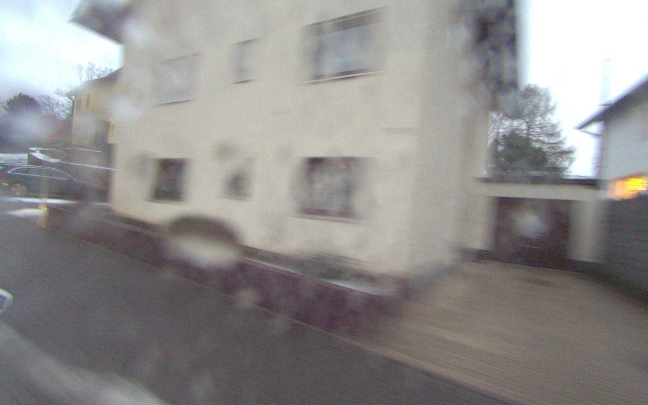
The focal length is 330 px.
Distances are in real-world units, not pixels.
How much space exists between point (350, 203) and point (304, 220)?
37.1 inches

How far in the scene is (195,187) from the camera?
8.10 m

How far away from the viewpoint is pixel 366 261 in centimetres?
574

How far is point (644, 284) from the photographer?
23.4 feet

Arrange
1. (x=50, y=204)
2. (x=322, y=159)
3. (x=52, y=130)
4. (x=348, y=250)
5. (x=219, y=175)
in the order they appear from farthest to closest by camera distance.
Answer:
(x=50, y=204), (x=52, y=130), (x=219, y=175), (x=322, y=159), (x=348, y=250)

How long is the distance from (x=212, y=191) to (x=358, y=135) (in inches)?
151

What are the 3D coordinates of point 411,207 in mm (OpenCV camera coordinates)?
(1388, -68, 5391)

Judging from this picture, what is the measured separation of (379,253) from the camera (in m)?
5.65

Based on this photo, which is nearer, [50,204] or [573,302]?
[573,302]

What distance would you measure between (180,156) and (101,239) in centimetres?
262

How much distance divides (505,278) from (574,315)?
2.75 meters

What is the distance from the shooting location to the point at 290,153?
667 centimetres

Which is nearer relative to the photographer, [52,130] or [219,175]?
[219,175]

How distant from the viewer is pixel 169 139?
28.6 feet

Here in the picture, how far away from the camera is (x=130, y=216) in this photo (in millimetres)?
8242

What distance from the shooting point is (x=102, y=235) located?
6.97m

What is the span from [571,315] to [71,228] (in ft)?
34.2

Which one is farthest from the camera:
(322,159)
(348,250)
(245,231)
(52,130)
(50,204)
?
(50,204)

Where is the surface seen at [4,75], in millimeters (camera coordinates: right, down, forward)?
(-7376, -3011, 7664)

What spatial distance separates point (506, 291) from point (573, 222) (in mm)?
5314

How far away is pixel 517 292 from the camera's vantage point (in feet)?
22.6

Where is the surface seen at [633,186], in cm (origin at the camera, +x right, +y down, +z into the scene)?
(1678, -133, 1812)

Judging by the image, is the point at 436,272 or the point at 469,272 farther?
the point at 469,272
